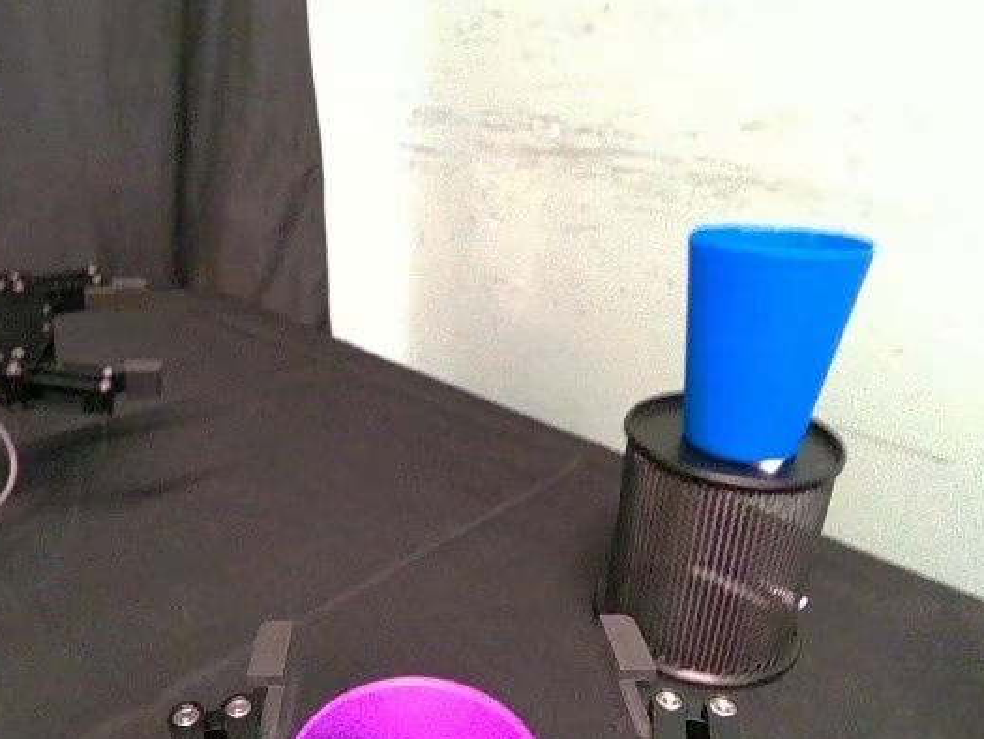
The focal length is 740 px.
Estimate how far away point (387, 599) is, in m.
0.357
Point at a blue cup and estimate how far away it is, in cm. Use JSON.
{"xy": [775, 291], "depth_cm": 24.9}
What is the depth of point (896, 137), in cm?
55.2
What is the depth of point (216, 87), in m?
0.878
